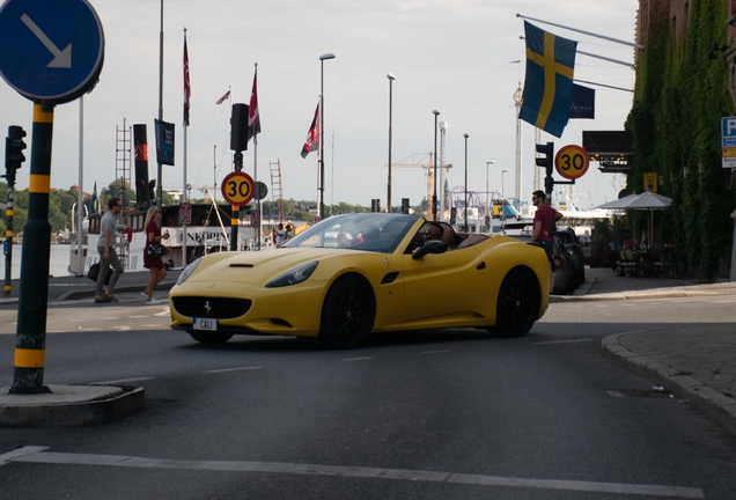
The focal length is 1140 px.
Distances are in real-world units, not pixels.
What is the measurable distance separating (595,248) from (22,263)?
132ft

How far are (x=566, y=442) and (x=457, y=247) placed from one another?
6.54 metres

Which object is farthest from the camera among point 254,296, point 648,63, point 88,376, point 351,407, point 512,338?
point 648,63

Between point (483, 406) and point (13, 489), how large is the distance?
11.6ft

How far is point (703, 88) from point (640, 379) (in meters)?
23.0

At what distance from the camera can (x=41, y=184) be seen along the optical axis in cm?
692

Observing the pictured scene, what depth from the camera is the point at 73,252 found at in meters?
63.2

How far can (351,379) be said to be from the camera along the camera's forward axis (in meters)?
8.91

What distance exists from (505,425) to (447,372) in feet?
9.10

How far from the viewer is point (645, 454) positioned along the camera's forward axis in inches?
237

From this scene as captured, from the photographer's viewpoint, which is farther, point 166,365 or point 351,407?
point 166,365

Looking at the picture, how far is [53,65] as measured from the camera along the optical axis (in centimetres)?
684

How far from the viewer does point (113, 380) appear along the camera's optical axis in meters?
8.58

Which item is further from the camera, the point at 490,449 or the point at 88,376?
the point at 88,376

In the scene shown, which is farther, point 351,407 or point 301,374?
point 301,374

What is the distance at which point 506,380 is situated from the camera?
9.06 m

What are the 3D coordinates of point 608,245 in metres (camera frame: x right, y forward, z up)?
(8.89, 42.22, 0.15)

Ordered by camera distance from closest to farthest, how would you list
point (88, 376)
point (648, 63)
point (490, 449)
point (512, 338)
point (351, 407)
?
1. point (490, 449)
2. point (351, 407)
3. point (88, 376)
4. point (512, 338)
5. point (648, 63)

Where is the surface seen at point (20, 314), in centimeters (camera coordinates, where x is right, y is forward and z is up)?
(-213, 697, -39)

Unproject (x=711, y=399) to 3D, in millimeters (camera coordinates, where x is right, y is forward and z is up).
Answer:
(2239, 7441, -978)

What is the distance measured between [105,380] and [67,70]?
2.69m

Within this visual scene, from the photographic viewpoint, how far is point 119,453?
571cm

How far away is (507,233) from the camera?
28625 mm
